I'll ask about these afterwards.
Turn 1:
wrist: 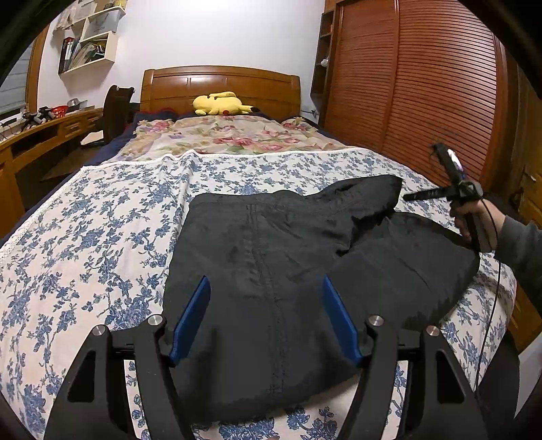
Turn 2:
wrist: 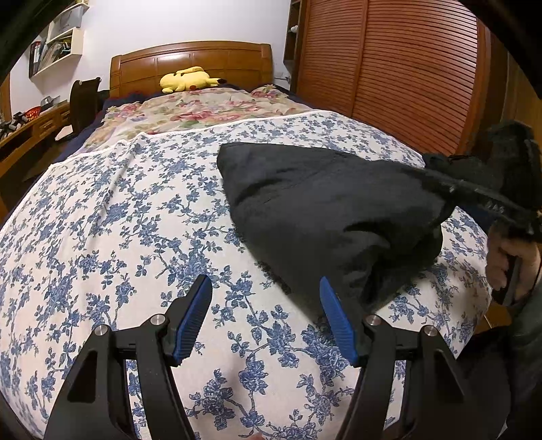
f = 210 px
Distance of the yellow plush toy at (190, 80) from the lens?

123.1 cm

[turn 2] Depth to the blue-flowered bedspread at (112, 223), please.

27.5 cm

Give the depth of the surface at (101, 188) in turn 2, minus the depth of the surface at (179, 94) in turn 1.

-105.0 cm

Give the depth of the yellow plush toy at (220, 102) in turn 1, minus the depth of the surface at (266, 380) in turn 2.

126.6 cm

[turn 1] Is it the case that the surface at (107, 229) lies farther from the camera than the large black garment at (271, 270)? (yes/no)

yes

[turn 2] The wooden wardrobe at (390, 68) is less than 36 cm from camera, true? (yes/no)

no

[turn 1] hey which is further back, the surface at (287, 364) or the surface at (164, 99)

the surface at (164, 99)

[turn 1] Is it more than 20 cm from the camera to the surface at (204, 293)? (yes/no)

no

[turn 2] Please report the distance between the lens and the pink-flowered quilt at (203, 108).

99.2 cm

